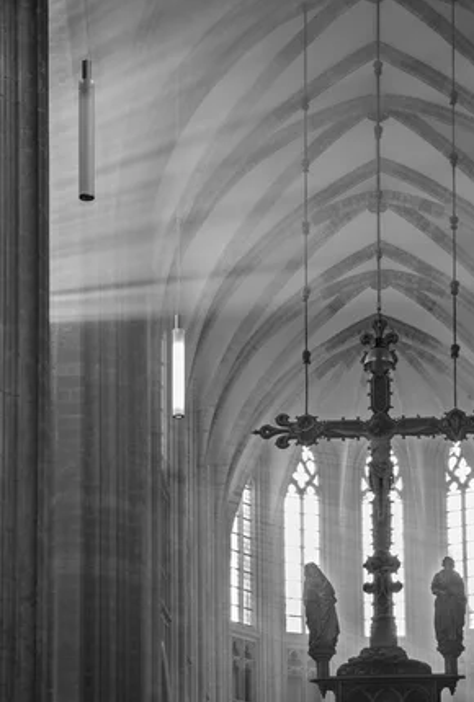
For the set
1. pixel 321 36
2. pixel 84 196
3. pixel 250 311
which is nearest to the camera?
pixel 84 196

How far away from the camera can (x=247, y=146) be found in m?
30.4

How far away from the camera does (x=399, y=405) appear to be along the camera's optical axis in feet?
146

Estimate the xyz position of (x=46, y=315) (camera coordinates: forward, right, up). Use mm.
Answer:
(16578, -1458, 269)

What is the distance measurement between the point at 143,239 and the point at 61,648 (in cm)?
567

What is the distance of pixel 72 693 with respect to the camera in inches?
862

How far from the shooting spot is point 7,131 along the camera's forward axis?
16584mm

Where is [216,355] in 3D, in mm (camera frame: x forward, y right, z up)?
(36783, -347, -69)

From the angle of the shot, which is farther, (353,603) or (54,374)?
(353,603)

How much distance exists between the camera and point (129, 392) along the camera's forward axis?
937 inches

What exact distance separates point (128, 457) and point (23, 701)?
325 inches

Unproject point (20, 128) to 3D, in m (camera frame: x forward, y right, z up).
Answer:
(16.80, -1.68, 1.73)

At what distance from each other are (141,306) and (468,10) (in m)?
6.23

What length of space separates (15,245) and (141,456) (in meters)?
8.42

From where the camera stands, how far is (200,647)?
118ft

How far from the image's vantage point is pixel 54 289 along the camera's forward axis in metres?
22.2

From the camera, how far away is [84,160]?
12618mm

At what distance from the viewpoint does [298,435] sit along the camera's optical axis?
22.4m

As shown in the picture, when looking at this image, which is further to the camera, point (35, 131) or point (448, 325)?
point (448, 325)

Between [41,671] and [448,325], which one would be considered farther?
[448,325]

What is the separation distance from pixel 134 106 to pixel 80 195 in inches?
469

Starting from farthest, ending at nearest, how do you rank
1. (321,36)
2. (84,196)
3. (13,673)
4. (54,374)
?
(321,36) → (54,374) → (13,673) → (84,196)

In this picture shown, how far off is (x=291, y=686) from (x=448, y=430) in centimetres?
2289
